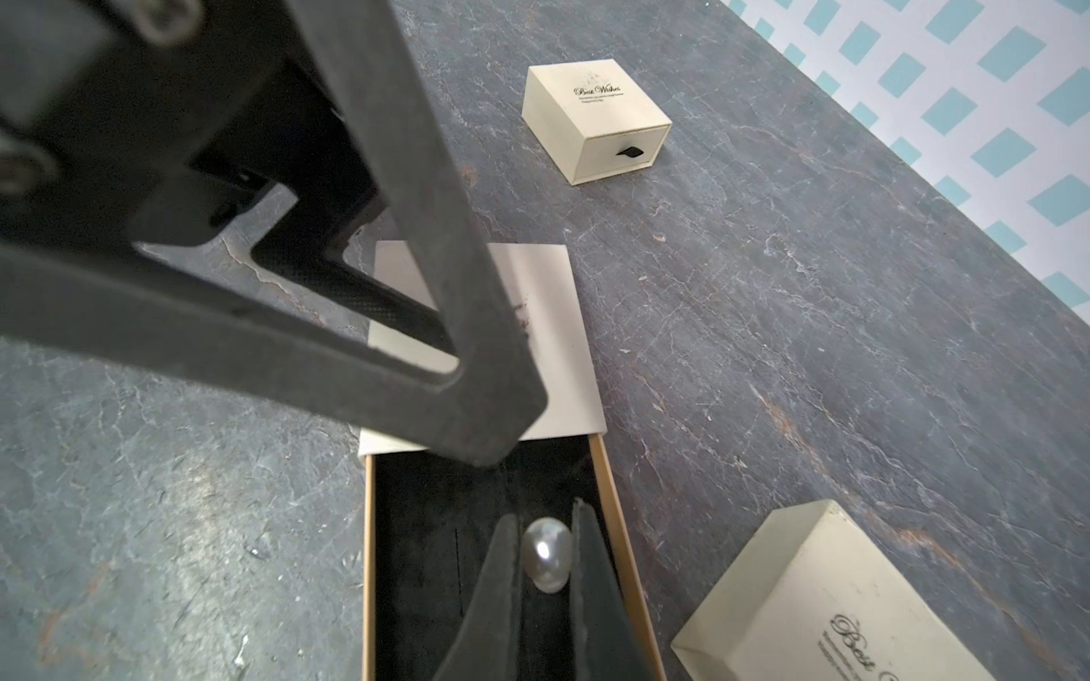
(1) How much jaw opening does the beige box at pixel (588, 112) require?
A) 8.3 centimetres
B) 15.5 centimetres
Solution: A)
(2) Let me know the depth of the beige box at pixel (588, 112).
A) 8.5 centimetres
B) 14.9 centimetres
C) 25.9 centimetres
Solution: C)
